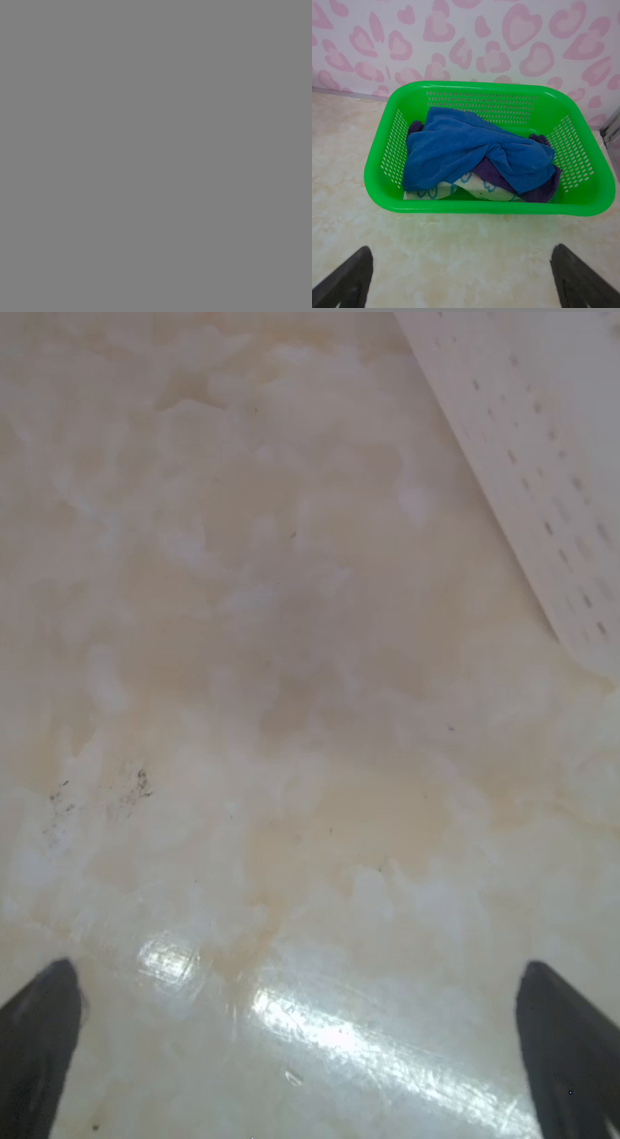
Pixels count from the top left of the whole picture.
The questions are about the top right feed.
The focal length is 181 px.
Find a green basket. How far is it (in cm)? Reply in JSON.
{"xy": [483, 210], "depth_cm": 24.3}
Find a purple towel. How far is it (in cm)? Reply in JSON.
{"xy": [540, 193], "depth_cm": 32.5}
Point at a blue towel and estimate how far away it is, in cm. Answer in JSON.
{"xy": [470, 147], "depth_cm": 31.0}
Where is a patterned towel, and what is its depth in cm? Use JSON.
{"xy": [472, 187], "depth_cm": 30.8}
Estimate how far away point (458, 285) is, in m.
0.273
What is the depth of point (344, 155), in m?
0.393
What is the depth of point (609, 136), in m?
0.482
